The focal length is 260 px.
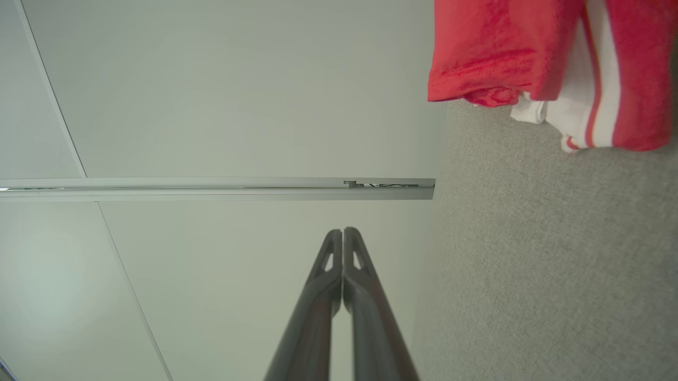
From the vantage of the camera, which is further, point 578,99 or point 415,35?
point 415,35

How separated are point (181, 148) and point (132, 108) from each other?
0.156m

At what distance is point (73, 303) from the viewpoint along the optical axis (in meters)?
0.962

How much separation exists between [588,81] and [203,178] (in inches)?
32.31

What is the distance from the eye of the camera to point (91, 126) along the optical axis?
2.334 feet

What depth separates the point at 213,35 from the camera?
61.4cm

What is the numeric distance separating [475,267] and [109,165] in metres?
0.969

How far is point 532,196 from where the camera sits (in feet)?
0.599

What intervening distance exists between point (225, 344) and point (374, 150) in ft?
3.110

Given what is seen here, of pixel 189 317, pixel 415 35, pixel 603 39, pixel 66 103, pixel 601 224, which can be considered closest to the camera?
pixel 603 39

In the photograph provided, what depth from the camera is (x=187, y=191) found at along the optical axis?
2.543 ft

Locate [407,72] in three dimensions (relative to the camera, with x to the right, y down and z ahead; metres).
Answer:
(0.170, -0.335, 0.631)

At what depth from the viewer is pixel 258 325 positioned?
0.987 metres

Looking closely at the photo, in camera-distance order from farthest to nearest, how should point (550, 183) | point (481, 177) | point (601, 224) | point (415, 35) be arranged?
point (415, 35), point (481, 177), point (550, 183), point (601, 224)

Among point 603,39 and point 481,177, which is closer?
point 603,39

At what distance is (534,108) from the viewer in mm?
169

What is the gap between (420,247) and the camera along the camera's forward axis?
2.669 ft

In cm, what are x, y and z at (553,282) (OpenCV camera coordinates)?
(13.9, 4.7, 16.2)

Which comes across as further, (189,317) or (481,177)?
(189,317)

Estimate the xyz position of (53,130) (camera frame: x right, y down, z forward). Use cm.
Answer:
(-81.1, -22.7, 71.2)

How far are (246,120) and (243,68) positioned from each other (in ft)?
0.404

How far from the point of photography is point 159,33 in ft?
2.015

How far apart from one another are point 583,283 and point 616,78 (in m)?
0.106
